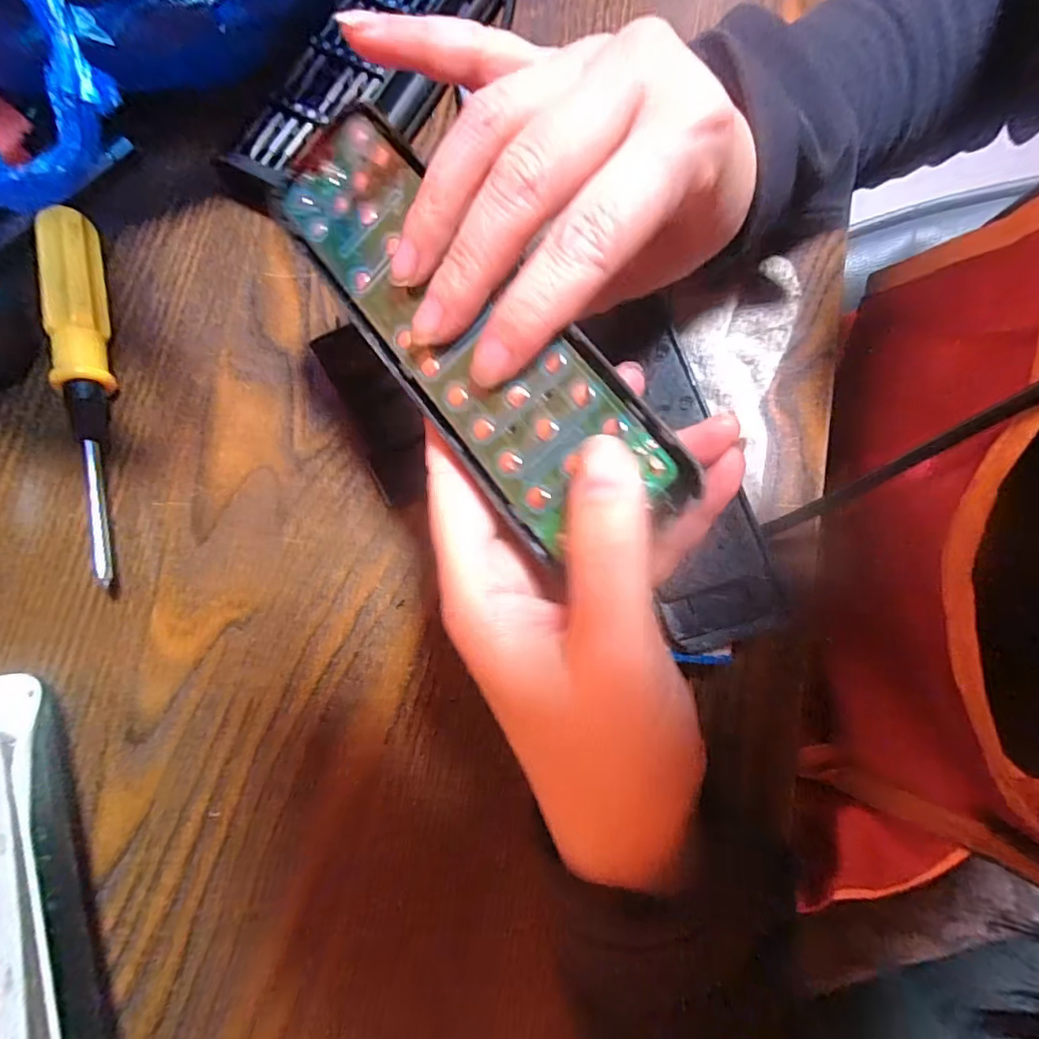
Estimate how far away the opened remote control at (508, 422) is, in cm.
15.3
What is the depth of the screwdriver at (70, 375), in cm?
21.1
